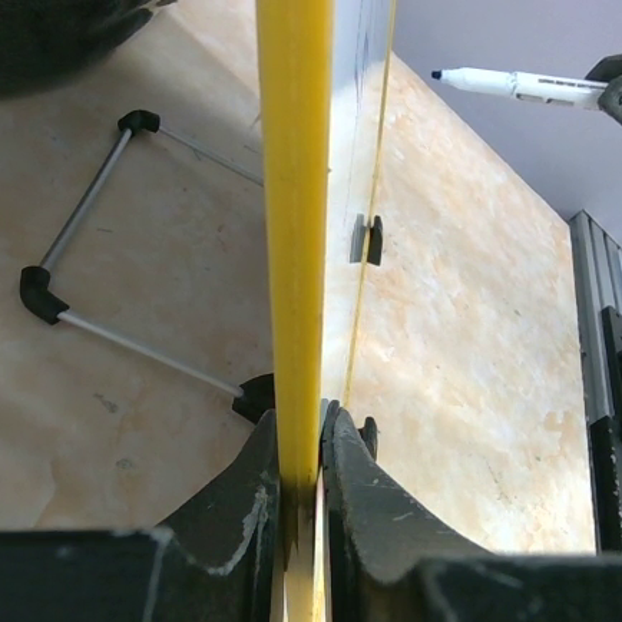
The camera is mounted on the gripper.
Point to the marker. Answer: x=516, y=86
